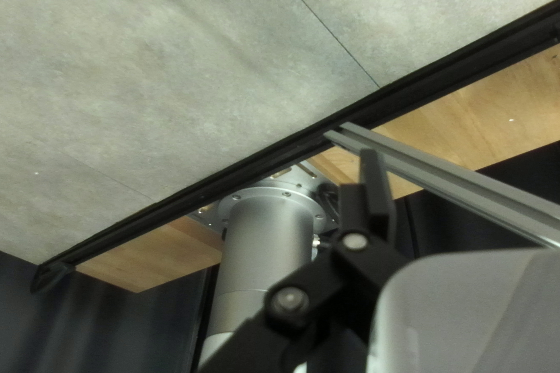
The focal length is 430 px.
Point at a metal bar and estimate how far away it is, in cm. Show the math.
Location: (457, 183)
Edge pixels: (468, 209), (482, 174)
Span in pixels = √((482 - 468)² + (209 - 174)²) = 38 px
Physical span ≈ 2.2 cm
Depth = focal length × physical span / span in pixels = 430 × 2.2 / 38 = 24.9 cm
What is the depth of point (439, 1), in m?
0.289
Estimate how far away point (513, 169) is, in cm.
55.3
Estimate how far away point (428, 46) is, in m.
0.317
